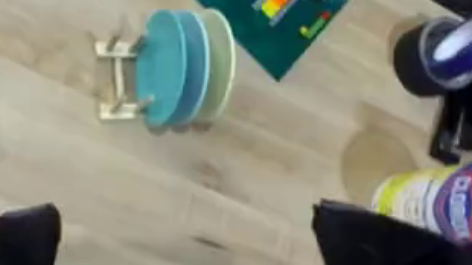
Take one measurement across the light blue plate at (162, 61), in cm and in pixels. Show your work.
Real size ≈ 10.8 cm
Opposite edges: (161, 11), (161, 125)
Size in pixels = 125 − 11 = 114 px
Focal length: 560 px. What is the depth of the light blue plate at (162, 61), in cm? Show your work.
Distance = focal length × real size ÷ size in pixels = 560 × 10.8 ÷ 114 = 53.1 cm
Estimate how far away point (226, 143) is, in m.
0.639
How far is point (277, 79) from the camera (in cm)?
66.8
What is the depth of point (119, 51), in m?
0.591
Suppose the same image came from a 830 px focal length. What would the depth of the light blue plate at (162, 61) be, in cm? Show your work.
Distance = focal length × real size ÷ size in pixels = 830 × 10.8 ÷ 114 = 78.6 cm
